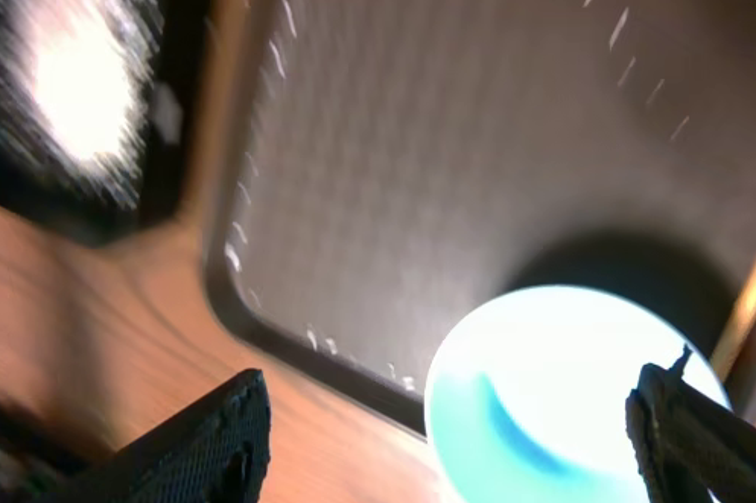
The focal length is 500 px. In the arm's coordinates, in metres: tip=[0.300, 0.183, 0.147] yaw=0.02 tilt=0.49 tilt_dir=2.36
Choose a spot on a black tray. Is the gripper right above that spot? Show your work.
Black tray: at (504, 134)
Where the gripper would land: (553, 275)
Gap right in the picture: about -0.025 m
Gap up in the picture: about 0.068 m
Picture right, in the arm's axes = (cos(yaw), sin(yaw)) = (cos(0.02), sin(0.02)) = (1.000, 0.020)
Picture up, in the arm's axes = (-sin(yaw), cos(yaw)) = (-0.020, 1.000)
Move = gap right * picture right + gap up * picture up = -0.025 * (1.000, 0.020) + 0.068 * (-0.020, 1.000) = (-0.026, 0.068) m
Target = tip + move = (0.300, 0.183) + (-0.026, 0.068) = (0.274, 0.251) m
Distance to move = sqrt((-0.026)^2 + 0.068^2) = 0.073 m
Lined up (within 0.02 m)? 0.073 >= 0.02, so no
